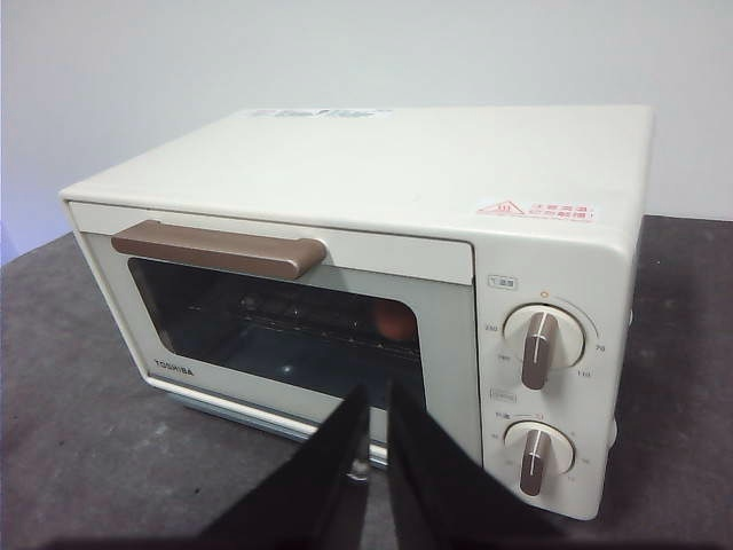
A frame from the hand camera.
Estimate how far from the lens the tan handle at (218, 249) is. 27.5 centimeters
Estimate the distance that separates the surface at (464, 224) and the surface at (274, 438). 26.4 centimeters
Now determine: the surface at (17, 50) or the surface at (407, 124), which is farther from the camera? the surface at (17, 50)
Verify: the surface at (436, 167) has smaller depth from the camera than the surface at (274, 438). yes
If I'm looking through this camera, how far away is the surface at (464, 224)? 23.4 centimeters
